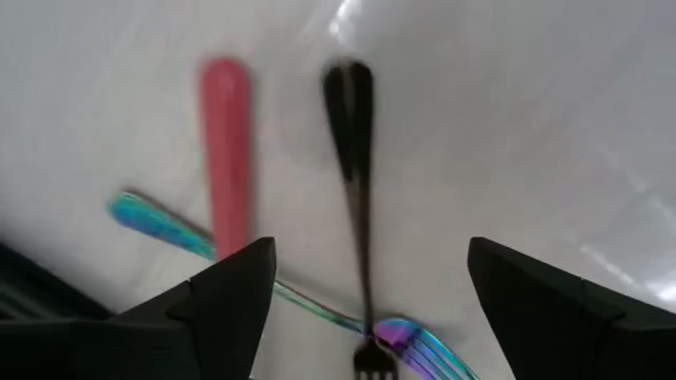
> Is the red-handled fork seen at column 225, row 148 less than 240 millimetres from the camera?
Yes
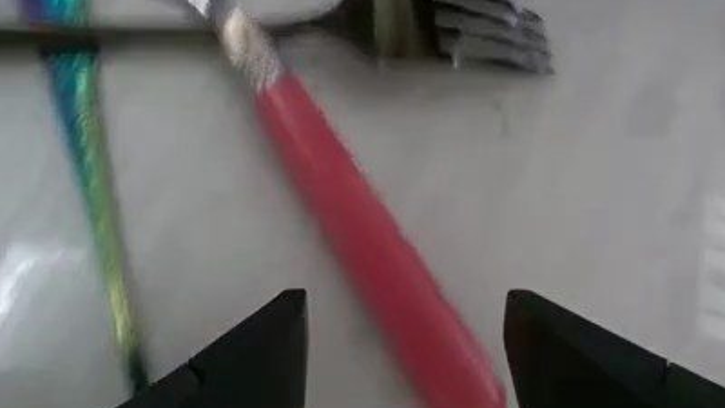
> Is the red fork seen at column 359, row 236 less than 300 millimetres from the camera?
Yes
